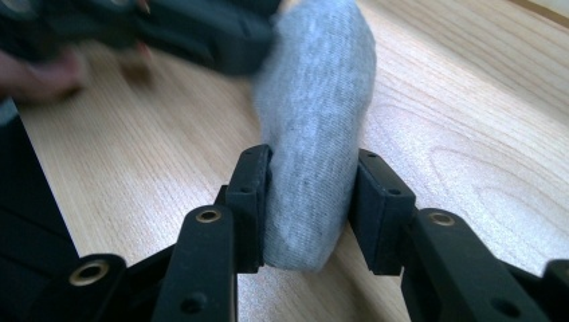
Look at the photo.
Operator: Could you work out the distance between point (x=234, y=30) and point (x=303, y=61)?
a: 9.3 cm
b: 5.3 cm
c: 16.3 cm
d: 3.0 cm
Robot: d
Operator: Could you work out the distance between point (x=55, y=75) and point (x=344, y=264)?
a: 9.7 cm
b: 15.9 cm
c: 42.8 cm
d: 26.1 cm
Robot: b
Operator: Could you work out the distance between point (x=203, y=302) and point (x=82, y=244)?
a: 11.0 cm
b: 16.8 cm
Robot: a
Operator: Let me know how far beyond point (x=203, y=302) point (x=55, y=75) sits along the viewing direction.
a: 2.3 cm
b: 4.7 cm
c: 19.8 cm
d: 9.7 cm
Robot: d
Operator: Who's farther from the camera here, point (x=234, y=30) or point (x=39, y=120)?
a: point (x=234, y=30)
b: point (x=39, y=120)
Robot: b
Operator: Say the depth of point (x=303, y=61).
a: 7.8 cm
b: 3.7 cm
Robot: a
Operator: Would you say point (x=82, y=244) lies more than 30 cm from where the camera is?
a: No
b: Yes
Robot: a
Operator: Depth estimate for point (x=344, y=264), please.
a: 4.9 cm
b: 10.4 cm
c: 7.1 cm
d: 3.3 cm
Robot: b
